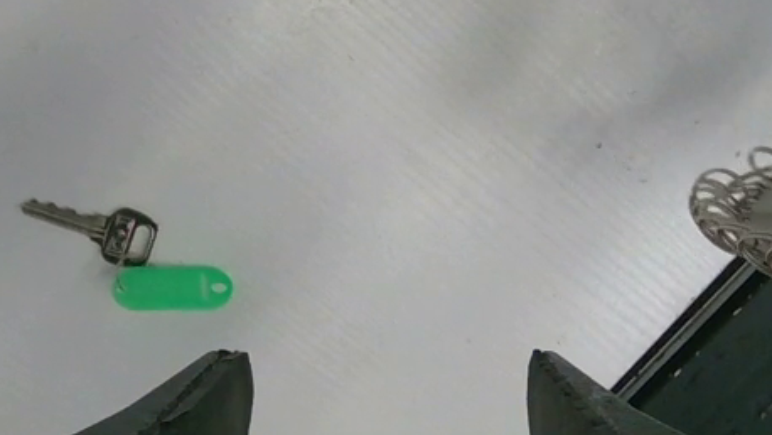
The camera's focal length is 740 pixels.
If the silver key at pixel 108,228 were slid left in the camera's view with the gripper held still, would the two get closer? -> no
Which side of the image centre has room free of the silver key at pixel 108,228, right or left? -> right
